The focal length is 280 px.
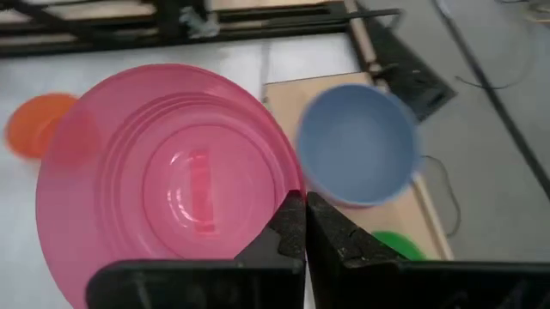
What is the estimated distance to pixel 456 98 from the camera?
175.0 centimetres

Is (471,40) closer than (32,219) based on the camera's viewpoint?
No

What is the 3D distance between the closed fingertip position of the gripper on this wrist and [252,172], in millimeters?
43

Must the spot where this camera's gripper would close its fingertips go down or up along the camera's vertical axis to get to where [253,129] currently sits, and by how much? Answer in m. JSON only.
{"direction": "up", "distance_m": 0.032}

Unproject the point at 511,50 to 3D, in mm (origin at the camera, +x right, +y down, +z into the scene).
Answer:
(1707, -774, 2009)

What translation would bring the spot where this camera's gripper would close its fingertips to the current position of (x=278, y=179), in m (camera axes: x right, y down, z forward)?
(-0.010, -0.007, 0.031)

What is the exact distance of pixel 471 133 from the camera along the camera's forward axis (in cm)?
165.0

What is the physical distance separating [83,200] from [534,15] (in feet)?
10.413

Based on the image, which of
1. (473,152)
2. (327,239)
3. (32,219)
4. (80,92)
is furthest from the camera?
(473,152)

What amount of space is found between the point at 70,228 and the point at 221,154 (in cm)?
8.0

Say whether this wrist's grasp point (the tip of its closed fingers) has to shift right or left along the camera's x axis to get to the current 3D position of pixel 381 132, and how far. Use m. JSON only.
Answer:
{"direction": "right", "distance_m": 0.128}

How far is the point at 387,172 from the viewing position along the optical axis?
1.126 feet

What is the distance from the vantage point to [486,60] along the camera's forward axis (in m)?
1.933

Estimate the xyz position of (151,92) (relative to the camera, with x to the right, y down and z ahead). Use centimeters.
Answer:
(-6.3, -3.2, 13.7)

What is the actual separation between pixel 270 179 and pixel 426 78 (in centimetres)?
98.7

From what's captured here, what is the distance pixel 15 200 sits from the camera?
432 mm

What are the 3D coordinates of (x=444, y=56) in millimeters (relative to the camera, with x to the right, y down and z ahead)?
(1151, -690, 1903)

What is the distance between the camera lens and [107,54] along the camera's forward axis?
1.836ft

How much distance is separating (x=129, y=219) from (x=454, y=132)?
6.155 feet

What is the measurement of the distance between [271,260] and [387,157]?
329 millimetres

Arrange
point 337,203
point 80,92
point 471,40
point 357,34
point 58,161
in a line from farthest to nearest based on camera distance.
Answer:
1. point 471,40
2. point 357,34
3. point 80,92
4. point 337,203
5. point 58,161

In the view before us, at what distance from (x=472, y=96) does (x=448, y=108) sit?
8.83 inches

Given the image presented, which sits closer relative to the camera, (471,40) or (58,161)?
(58,161)

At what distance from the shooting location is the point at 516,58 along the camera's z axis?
6.488ft

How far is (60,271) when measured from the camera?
12.6 centimetres

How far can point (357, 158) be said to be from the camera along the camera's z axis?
0.359 m

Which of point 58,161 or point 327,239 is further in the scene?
point 58,161
